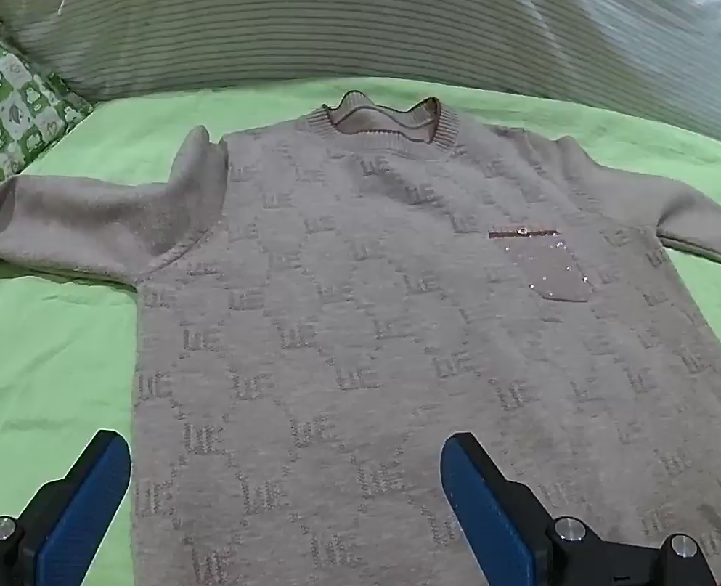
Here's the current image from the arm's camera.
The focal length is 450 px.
Give the depth of pixel x=107, y=420 relative to the camera. No need to be exact. Reply in plain English. About 227mm from the camera.
Which is at less depth: pixel x=30, y=462 or pixel x=73, y=396? Reply in plain English. pixel x=30, y=462
What depth would a depth sensor at the camera report for pixel x=171, y=62? No need to be exact. Reply in plain English. Approximately 483mm.
What depth would a depth sensor at the camera report for pixel x=537, y=3? No need to be exact. Reply in plain English. The camera is 458mm from pixel x=537, y=3.
Is pixel x=548, y=542 more distant from the camera than 40mm? Reply YES or NO. YES
